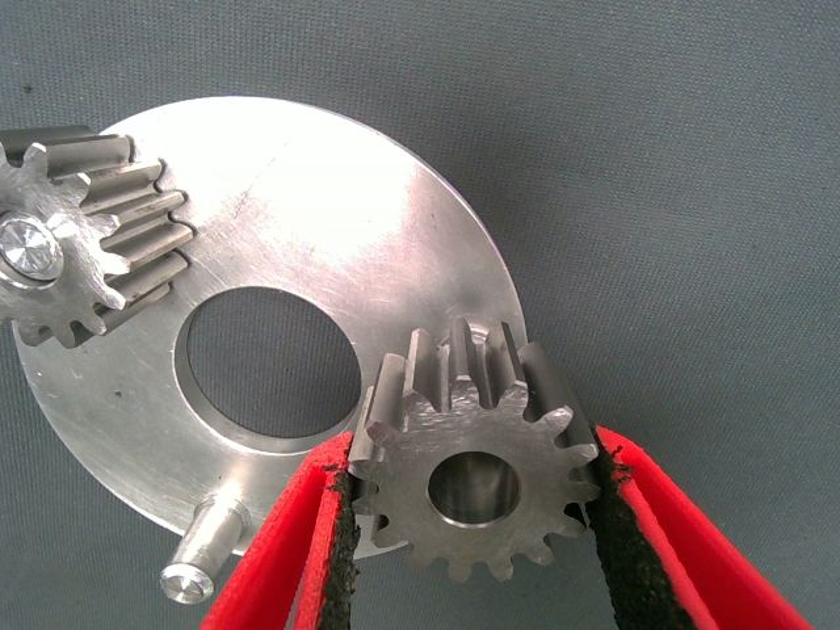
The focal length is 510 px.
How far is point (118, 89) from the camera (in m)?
0.11
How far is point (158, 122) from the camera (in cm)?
10.8
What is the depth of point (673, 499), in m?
0.07
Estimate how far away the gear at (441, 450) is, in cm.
8.2
